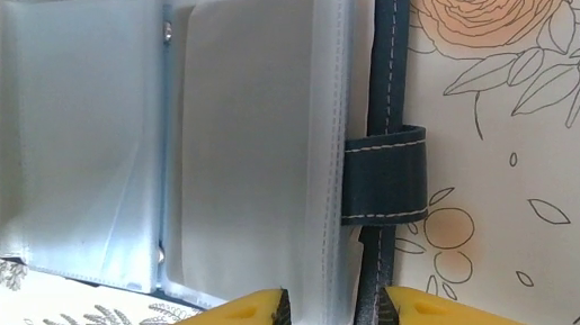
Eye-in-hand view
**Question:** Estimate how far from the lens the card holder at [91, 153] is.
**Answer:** 5.6 in

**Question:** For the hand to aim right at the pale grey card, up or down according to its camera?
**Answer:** up

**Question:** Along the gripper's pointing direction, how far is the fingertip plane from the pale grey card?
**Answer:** 1.5 in

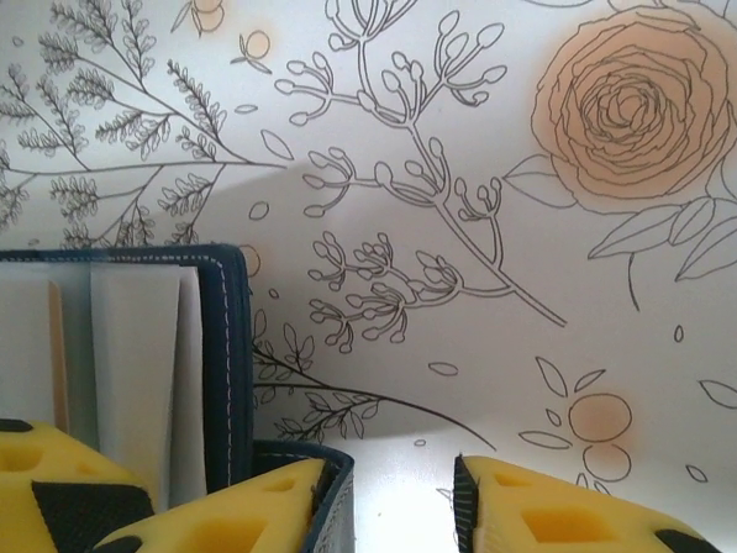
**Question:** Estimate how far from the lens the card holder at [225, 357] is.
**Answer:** 3.7 in

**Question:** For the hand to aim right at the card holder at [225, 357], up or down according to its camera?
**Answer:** up

